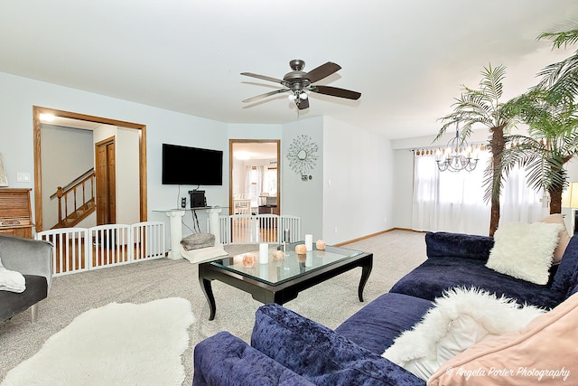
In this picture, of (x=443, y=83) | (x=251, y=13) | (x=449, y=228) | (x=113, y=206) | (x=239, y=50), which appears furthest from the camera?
(x=449, y=228)

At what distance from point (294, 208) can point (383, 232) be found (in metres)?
2.77

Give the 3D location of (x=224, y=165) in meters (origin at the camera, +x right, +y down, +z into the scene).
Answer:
(-1.25, -0.52, 5.40)

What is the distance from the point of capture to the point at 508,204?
5.63 m

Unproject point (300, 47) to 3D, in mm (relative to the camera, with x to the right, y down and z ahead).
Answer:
(102, -1311, 2514)

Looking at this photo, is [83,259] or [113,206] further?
[113,206]

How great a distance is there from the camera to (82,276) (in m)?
3.43

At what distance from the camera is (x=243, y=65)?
290cm

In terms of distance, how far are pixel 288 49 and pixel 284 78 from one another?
0.45 metres

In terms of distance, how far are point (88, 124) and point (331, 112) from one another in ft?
15.6

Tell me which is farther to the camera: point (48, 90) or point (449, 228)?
point (449, 228)

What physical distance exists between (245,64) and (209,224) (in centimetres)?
295

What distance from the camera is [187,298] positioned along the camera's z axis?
2797 millimetres

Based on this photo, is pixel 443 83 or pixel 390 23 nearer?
pixel 390 23

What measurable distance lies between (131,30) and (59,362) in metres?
2.45

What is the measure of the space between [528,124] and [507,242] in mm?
1109

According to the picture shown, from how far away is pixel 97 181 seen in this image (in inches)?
231

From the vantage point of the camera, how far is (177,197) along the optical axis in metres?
4.80

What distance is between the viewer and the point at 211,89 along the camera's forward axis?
3.61m

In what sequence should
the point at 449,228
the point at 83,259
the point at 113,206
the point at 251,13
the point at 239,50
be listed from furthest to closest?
1. the point at 449,228
2. the point at 113,206
3. the point at 83,259
4. the point at 239,50
5. the point at 251,13

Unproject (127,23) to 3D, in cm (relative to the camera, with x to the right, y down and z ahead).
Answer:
(-126, -132, 217)

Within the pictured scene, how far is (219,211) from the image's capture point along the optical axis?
4.96 m

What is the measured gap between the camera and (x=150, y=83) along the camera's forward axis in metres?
3.42
